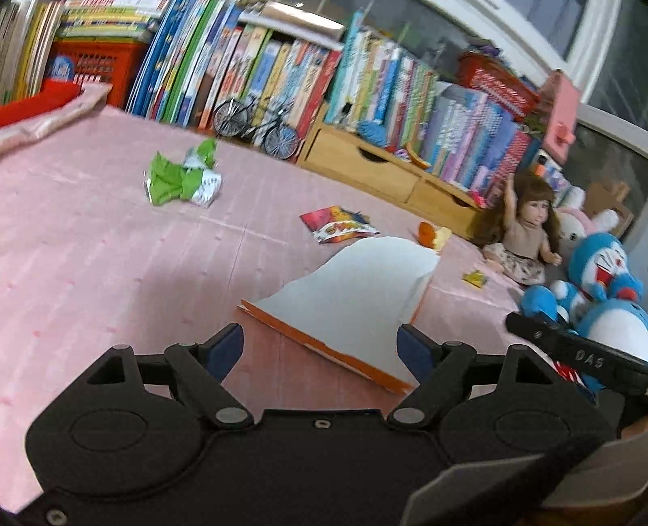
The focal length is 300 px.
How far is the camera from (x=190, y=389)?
67 millimetres

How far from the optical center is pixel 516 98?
54.7 cm

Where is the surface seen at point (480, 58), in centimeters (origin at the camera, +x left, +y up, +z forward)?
(-36.5, 45.6, 51.7)

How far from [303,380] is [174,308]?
98 millimetres

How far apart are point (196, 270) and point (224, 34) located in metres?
0.47

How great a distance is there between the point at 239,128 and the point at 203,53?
0.17m

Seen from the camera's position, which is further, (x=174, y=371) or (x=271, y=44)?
(x=271, y=44)

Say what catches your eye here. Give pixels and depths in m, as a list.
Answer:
- colourful snack packet (338, 225): 0.361 m
- crumpled green wrapper (182, 178): 0.271 m
- pink-covered worktop (81, 251): 0.177 m
- small yellow scrap (475, 278): 0.447 m

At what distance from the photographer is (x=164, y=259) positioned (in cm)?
21.6

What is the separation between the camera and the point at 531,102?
54.7 cm

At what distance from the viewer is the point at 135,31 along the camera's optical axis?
0.34 m

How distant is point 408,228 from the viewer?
529 mm

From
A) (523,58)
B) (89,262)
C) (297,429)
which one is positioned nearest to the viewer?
(297,429)

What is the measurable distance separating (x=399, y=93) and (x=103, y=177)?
569mm

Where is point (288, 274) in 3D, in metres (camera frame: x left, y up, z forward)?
(0.030, -0.016, 0.273)

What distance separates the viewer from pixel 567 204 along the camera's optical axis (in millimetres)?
593

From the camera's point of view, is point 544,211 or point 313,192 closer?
point 313,192

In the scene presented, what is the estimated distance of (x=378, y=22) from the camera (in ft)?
2.10
